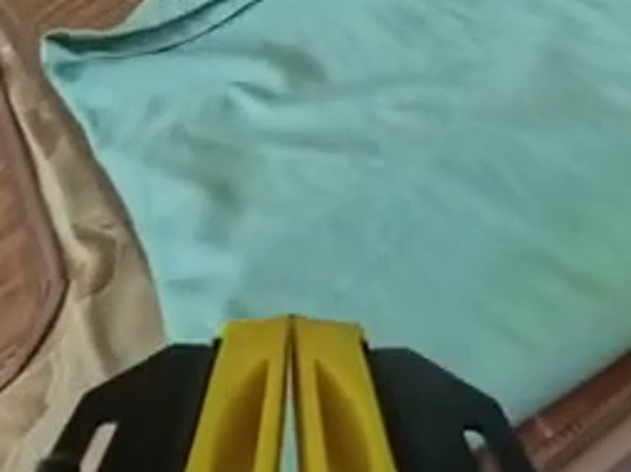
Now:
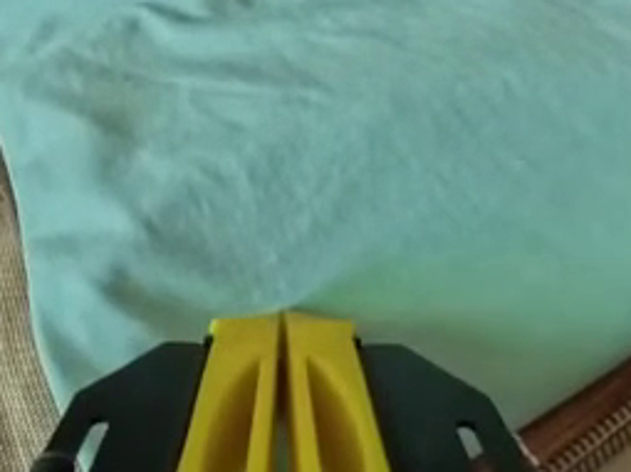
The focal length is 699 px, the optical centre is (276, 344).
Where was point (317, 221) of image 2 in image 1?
[385, 262]
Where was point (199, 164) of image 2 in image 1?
[292, 220]
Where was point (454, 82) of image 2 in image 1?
[485, 147]
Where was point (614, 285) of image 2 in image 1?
[609, 299]
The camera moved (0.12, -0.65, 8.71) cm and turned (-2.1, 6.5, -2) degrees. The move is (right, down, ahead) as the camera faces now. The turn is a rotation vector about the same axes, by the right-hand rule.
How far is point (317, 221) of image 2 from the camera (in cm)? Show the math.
In image 1: (385, 262)
Lens distortion: small
Corrected for the turn = (385, 262) rotated by (2.1, -6.5, 2) degrees = (308, 239)
Parallax in y = 239 - 221 = 18 px
Pixels from centre = 239 - 344 = -105 px
Depth = (focal length * move down - pixels from centre * move ahead) / parallax = (699 * (-0.65) - (-105) * 8.71) / 18 = (-454.35 - (-914.55)) / 18 = 460.2 / 18 = 25.6 cm
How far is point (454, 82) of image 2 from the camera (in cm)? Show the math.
In image 1: (485, 147)
Lens distortion: too large to triangulate
Depth ~ 26.9 cm
